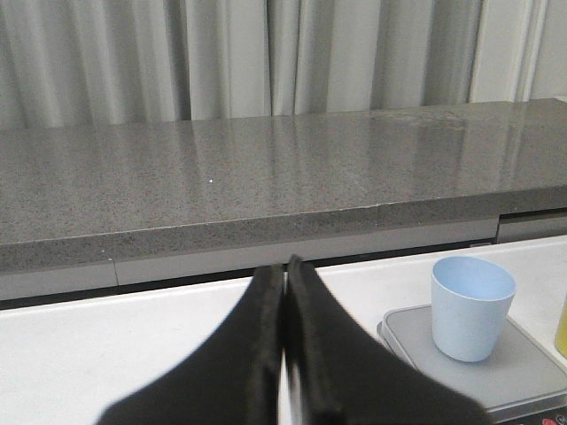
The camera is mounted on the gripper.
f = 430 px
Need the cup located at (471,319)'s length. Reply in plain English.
Around 3.9 in long.

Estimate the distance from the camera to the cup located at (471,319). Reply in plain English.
The depth is 16.0 in.

